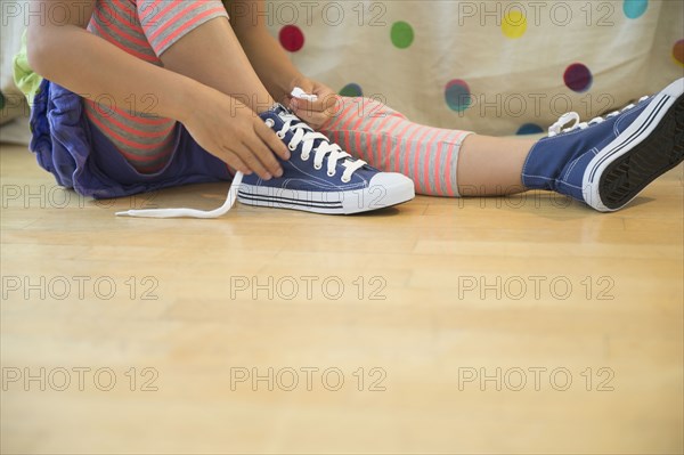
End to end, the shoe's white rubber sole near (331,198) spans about 0.21 m.
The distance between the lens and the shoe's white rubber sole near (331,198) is 1.61 m.
